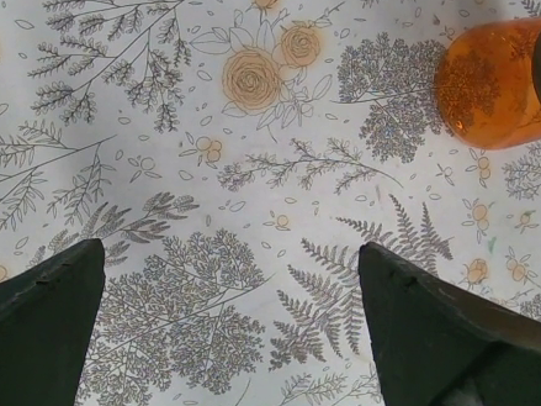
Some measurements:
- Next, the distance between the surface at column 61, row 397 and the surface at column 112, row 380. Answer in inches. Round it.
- 8in
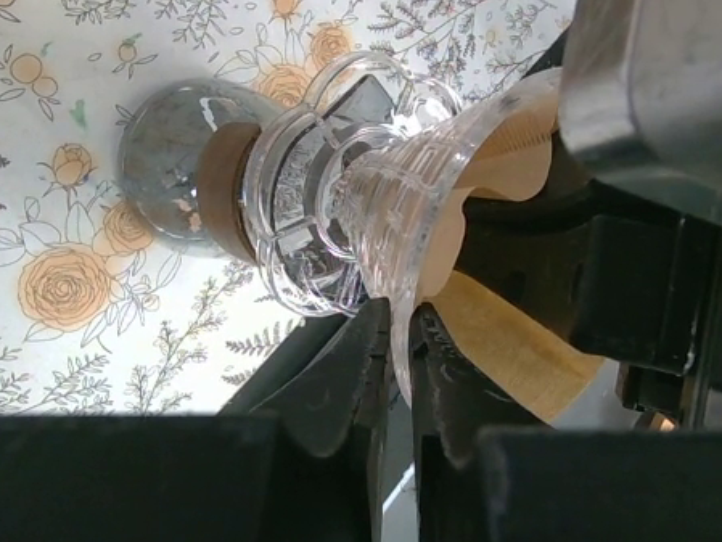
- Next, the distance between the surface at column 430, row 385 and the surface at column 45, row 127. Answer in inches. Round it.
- 10in
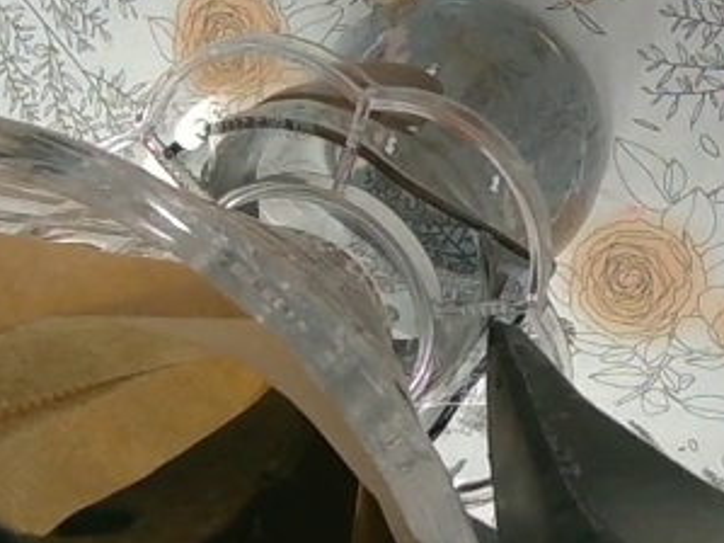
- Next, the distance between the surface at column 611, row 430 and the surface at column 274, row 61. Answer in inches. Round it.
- 9in
